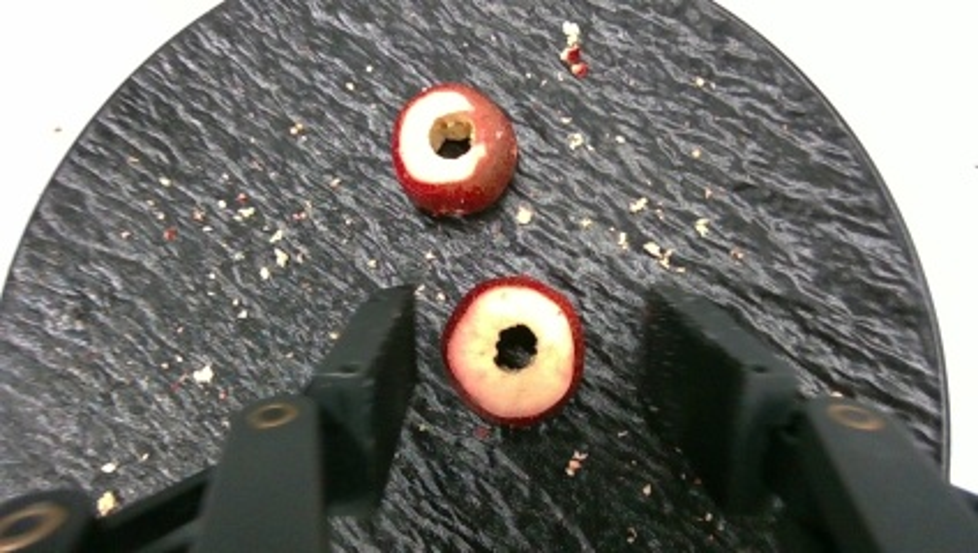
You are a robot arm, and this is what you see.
- Give the 3D coordinates of the cored slice relative to the camera origin, in millimetres, with the axis convention x right, y down, z forward.
= (6, 16, 105)
